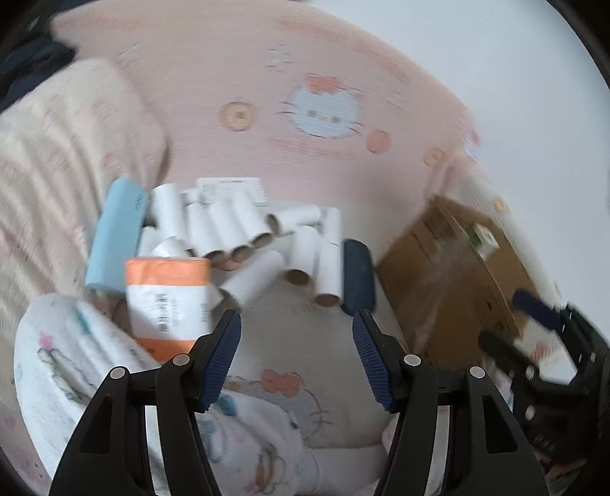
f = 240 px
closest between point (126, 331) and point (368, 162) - point (126, 331)
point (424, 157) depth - 25.0 in
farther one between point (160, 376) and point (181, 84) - point (181, 84)
